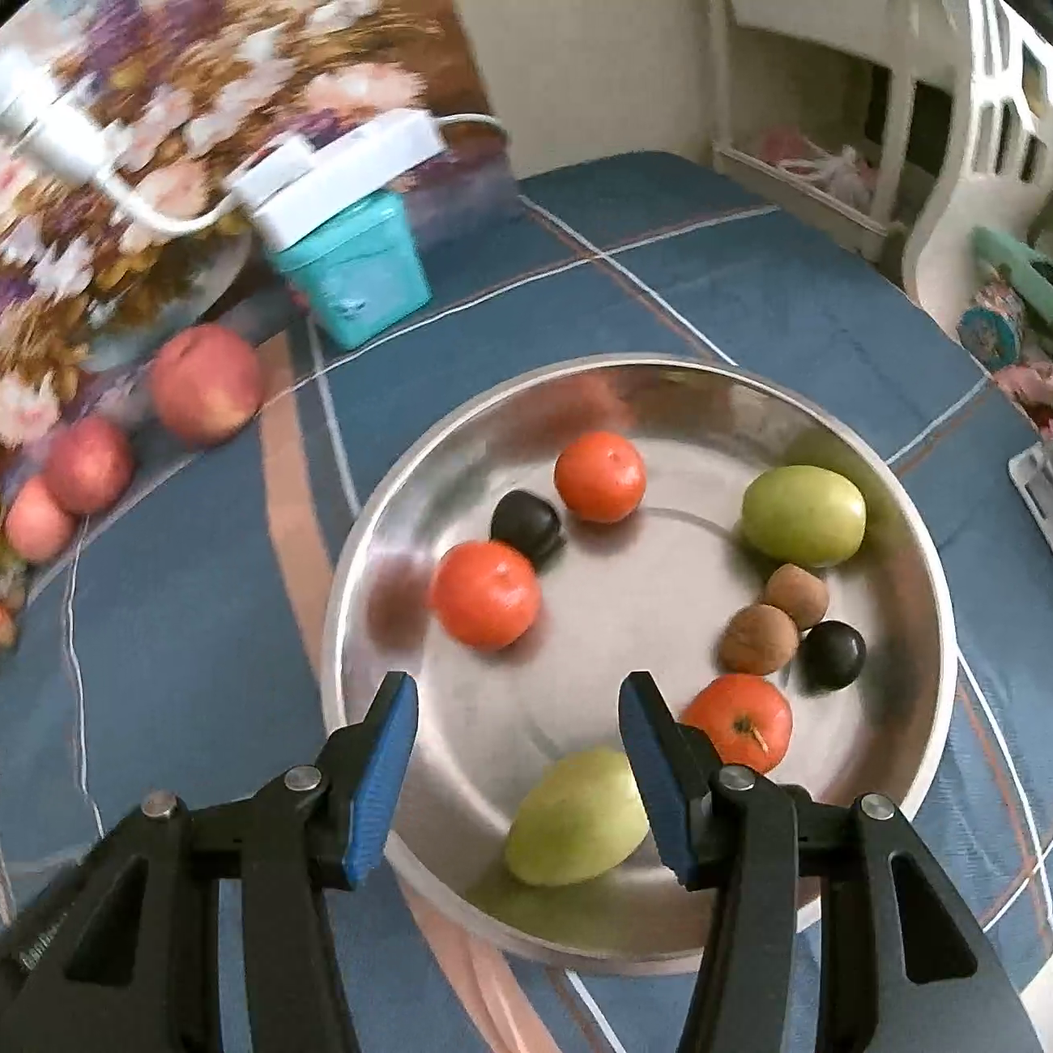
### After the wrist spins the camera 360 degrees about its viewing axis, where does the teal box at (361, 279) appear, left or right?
left

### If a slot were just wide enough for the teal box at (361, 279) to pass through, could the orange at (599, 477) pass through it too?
yes

